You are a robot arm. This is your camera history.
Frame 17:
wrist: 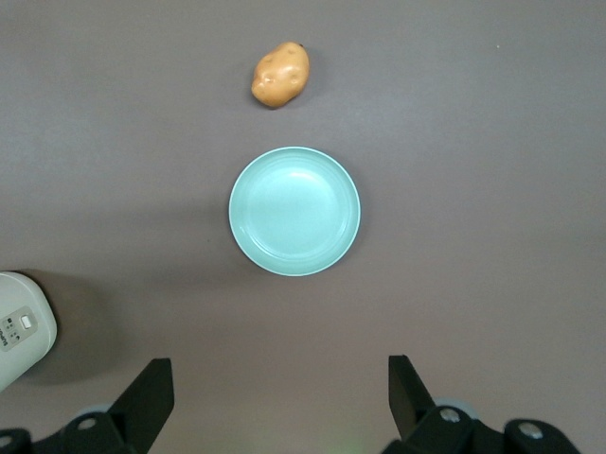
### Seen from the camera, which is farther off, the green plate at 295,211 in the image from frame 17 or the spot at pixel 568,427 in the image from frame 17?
The spot at pixel 568,427 in the image from frame 17

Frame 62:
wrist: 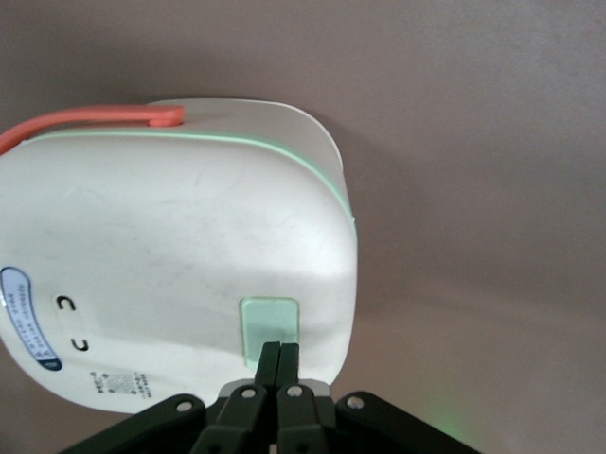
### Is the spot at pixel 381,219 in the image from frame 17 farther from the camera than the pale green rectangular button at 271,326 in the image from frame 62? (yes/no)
Yes

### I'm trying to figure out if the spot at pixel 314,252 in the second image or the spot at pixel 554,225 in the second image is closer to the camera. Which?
The spot at pixel 314,252 in the second image

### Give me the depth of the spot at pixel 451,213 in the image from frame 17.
Roughly 58.1 cm

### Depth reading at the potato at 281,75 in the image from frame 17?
Roughly 49.2 cm

